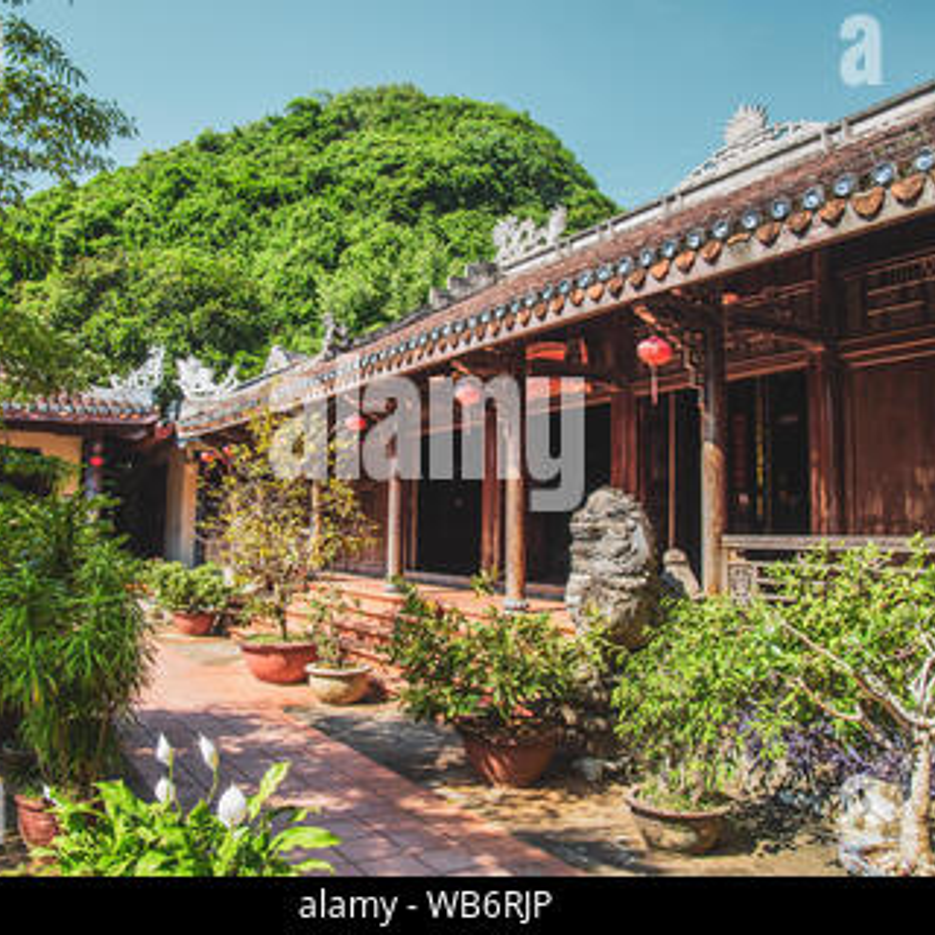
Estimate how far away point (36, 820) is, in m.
3.486
